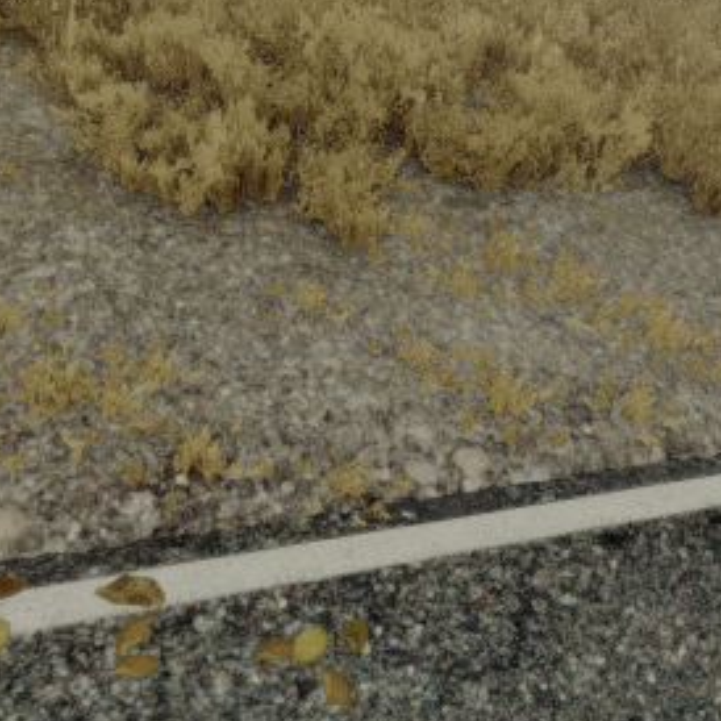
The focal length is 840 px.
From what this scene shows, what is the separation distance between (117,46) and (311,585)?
143 inches

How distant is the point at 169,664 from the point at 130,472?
833 mm

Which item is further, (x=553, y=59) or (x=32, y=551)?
(x=553, y=59)

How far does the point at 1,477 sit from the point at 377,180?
8.70ft

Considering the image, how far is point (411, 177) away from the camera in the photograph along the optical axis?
17.3ft

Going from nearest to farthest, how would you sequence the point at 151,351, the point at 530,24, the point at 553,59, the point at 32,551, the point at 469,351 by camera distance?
the point at 32,551
the point at 151,351
the point at 469,351
the point at 553,59
the point at 530,24

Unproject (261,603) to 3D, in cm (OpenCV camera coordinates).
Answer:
(-35, 92, 322)

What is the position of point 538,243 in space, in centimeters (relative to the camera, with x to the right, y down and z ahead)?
(111, -72, 509)

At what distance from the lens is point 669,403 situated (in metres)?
4.27

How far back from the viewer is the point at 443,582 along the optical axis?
11.1 ft

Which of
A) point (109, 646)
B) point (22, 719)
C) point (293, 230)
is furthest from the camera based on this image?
point (293, 230)

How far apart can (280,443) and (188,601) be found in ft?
2.92

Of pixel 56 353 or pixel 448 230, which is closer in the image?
pixel 56 353

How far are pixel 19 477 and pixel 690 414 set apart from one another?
3.26 metres

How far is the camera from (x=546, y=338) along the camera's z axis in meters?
4.59

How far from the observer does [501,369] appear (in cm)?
439

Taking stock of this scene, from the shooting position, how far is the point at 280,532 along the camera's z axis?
11.5ft

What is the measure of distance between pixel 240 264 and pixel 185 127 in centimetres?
91

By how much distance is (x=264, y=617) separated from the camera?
126 inches

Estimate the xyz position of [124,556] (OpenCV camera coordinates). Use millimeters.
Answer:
(-878, 750, 3338)

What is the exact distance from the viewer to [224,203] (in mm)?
4713

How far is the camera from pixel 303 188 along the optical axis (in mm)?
4545

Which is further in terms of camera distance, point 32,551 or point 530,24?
point 530,24
